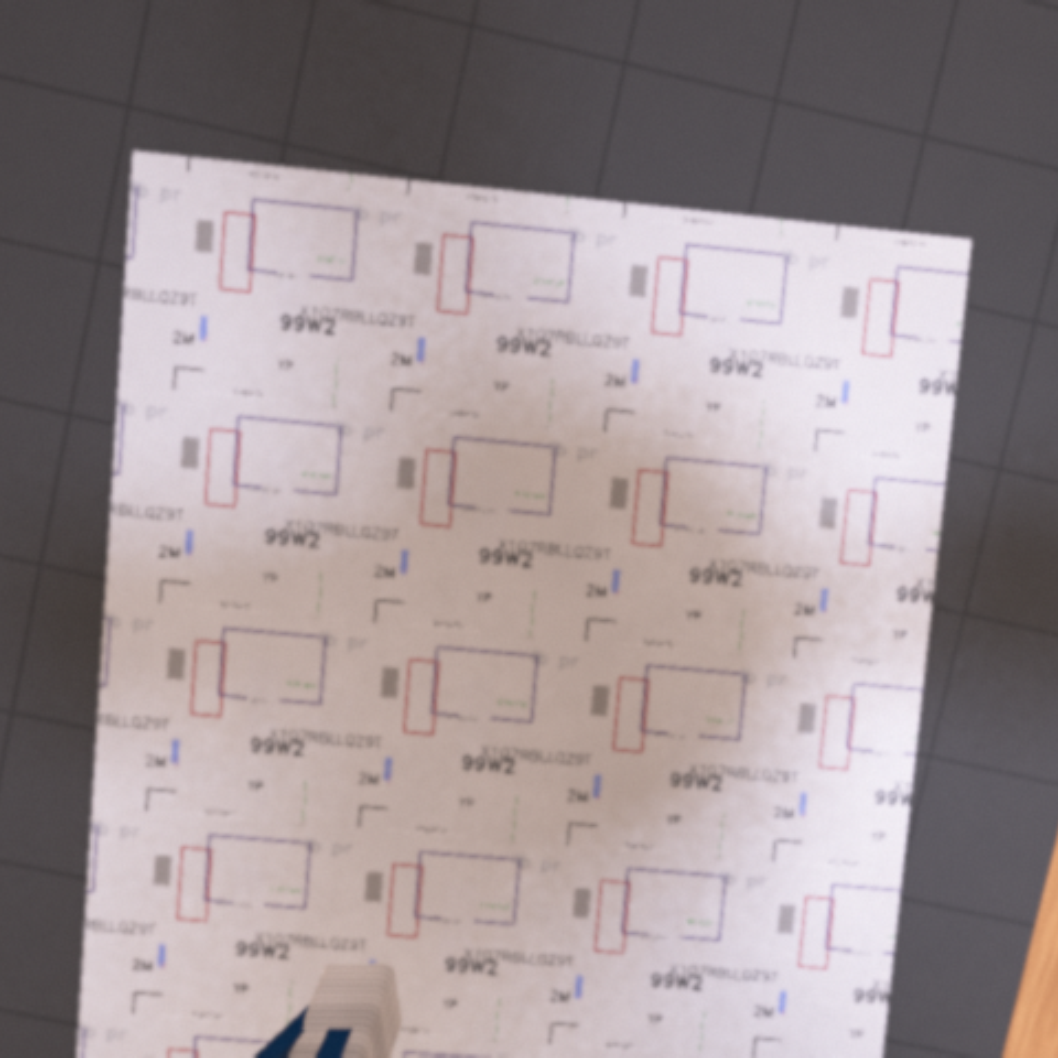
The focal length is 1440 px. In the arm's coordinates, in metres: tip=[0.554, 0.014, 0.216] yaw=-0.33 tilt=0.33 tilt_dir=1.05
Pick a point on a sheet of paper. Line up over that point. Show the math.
Sheet of paper: at (512, 618)
Going straight down, the gripper lands at: (744, 671)
Offset right in the image: about -0.060 m
Offset up in the image: about 0.015 m
Image right, in the arm's axes = (cos(yaw), sin(yaw)) = (cos(-0.33), sin(-0.33)) = (0.946, -0.324)
Image up, in the arm's axes = (-sin(yaw), cos(yaw)) = (0.324, 0.946)
Move = offset right * image right + offset up * image up = -0.060 * (0.946, -0.324) + 0.015 * (0.324, 0.946) = (-0.052, 0.034) m
Target = tip + move = (0.554, 0.014) + (-0.052, 0.034) = (0.502, 0.048) m
Length of the move = sqrt((-0.052)^2 + 0.034^2) = 0.062 m
Lined up to begin with (within 0.02 m)? 0.062 >= 0.02, so no
